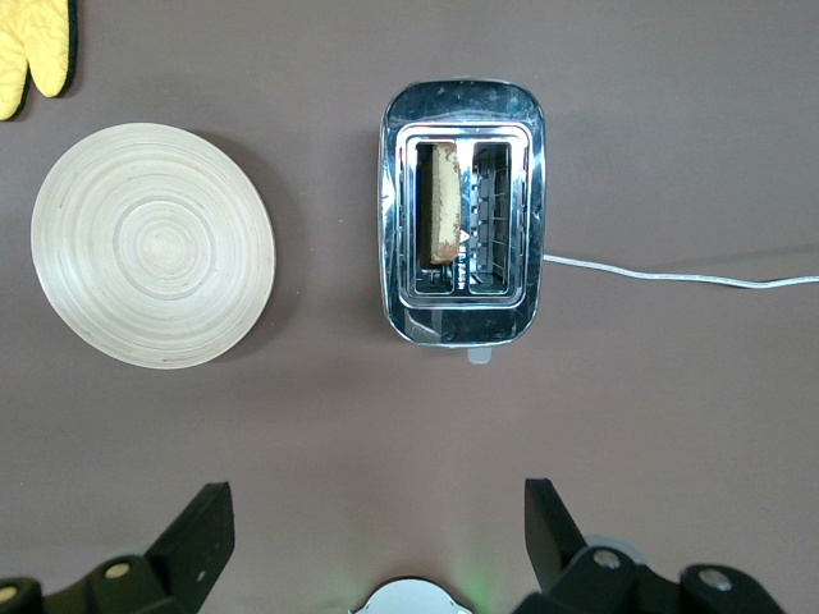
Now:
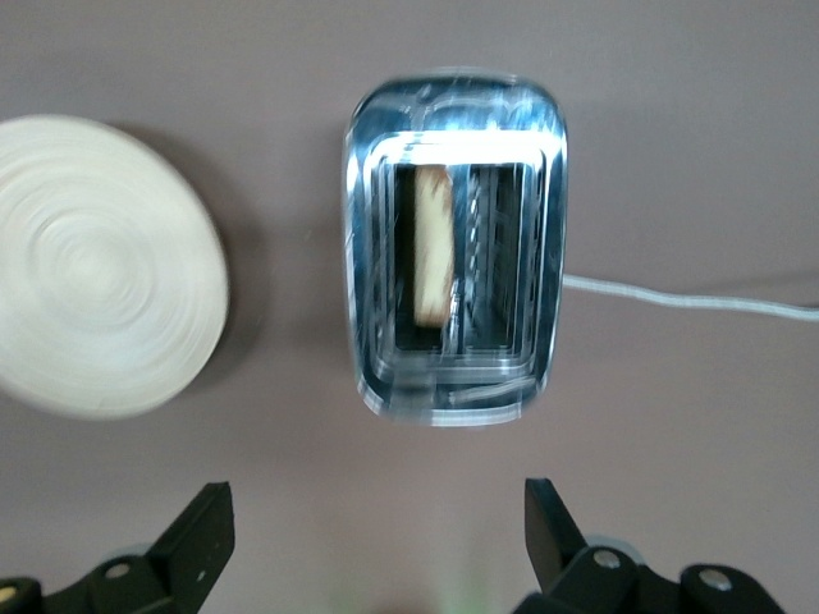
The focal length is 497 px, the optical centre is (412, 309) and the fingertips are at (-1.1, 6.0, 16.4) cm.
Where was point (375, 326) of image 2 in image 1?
[401, 264]
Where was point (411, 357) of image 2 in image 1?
[428, 290]
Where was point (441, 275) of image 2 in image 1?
[451, 221]
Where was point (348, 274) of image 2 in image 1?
[380, 224]
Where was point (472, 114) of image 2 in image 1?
[474, 106]
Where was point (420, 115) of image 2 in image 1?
[436, 107]
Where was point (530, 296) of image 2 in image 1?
[520, 248]
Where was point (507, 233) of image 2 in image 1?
[502, 207]
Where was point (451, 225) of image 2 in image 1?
[458, 184]
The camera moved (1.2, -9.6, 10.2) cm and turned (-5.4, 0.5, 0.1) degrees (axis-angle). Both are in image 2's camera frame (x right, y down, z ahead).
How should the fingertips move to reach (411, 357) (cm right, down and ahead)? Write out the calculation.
Match in image 1: (428, 290)
Lens distortion: small
Without the rotation = (428, 290) rotated by (5.4, -0.5, -0.1) degrees = (424, 243)
Disparity in y = 243 - 357 = -114 px
Pixels from centre = 243 - 309 = -66 px
Depth = (focal length * move down - pixels from centre * move ahead) / disparity = (497 * (-9.6) - (-66) * 10.2) / (-114) = (-4771.2 - (-673.2)) / (-114) = -4098 / (-114) = 35.9 cm
Right of the camera = (x - centre x) * depth / focal length = (411 - 412) * 35.9 / 497 = -0.1 cm
Down from the camera = (y - centre y) * depth / focal length = (357 - 309) * 35.9 / 497 = 3.5 cm
From the fingertips = (right, down, depth) - fingertips = (-0.1, 3.5, 35.9) - (-1.1, 6.0, 16.4) = (1.0, -2.5, 19.5) cm
Would closing now pinch that exact spot? no
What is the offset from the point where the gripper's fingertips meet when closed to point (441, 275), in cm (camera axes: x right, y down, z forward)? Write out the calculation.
Match in image 1: (451, 221)
Lens distortion: small
Without the rotation = (451, 221) rotated by (5.4, -0.5, -0.1) degrees = (447, 172)
Disparity in y = 172 - 275 = -103 px
Pixels from centre = 172 - 309 = -137 px
Depth = (focal length * move down - pixels from centre * move ahead) / disparity = (497 * (-9.6) - (-137) * 10.2) / (-103) = (-4771.2 - (-1397.4)) / (-103) = -3373.8 / (-103) = 32.8 cm
Right of the camera = (x - centre x) * depth / focal length = (441 - 412) * 32.8 / 497 = 1.9 cm
Down from the camera = (y - centre y) * depth / focal length = (275 - 309) * 32.8 / 497 = -2.2 cm
From the fingertips = (right, down, depth) - fingertips = (1.9, -2.2, 32.8) - (-1.1, 6.0, 16.4) = (3.0, -8.2, 16.4) cm
Would closing now pinch that exact spot? no
